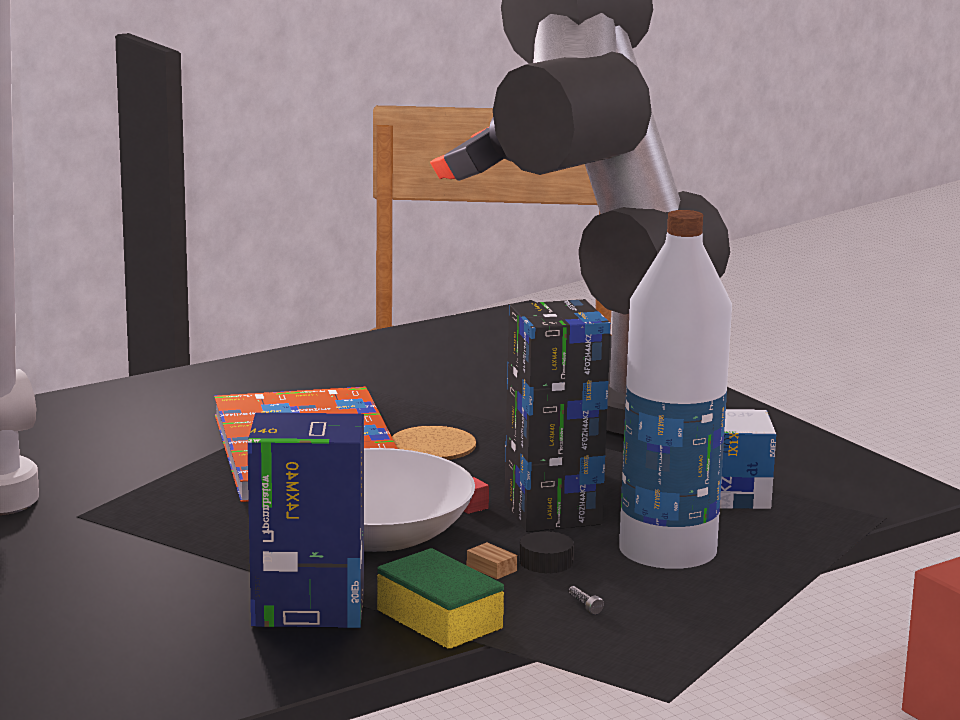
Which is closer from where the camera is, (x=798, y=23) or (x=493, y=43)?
(x=493, y=43)

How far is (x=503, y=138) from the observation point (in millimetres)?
2008

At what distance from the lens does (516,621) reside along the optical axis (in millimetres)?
1700

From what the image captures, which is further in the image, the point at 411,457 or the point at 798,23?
the point at 798,23

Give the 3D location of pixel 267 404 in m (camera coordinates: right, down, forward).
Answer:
(-0.220, 0.046, 2.113)

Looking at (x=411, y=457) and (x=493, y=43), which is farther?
(x=493, y=43)

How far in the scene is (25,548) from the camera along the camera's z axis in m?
1.82

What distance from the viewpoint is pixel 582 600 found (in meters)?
1.72

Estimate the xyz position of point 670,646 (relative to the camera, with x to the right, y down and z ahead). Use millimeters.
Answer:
(155, 233, 1662)

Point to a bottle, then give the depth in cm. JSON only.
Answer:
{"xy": [675, 404], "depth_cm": 175.3}

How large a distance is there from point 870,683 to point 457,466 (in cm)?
163.9

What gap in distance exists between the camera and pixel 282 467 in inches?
64.37

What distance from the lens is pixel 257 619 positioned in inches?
66.10

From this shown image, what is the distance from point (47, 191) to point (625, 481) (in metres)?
2.67

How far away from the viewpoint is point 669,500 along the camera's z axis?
1.78m

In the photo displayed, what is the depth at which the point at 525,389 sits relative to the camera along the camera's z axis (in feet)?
6.04

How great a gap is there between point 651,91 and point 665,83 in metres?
0.06

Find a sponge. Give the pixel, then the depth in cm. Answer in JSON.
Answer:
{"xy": [440, 598], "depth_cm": 164.5}

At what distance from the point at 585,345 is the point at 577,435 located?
0.282 feet
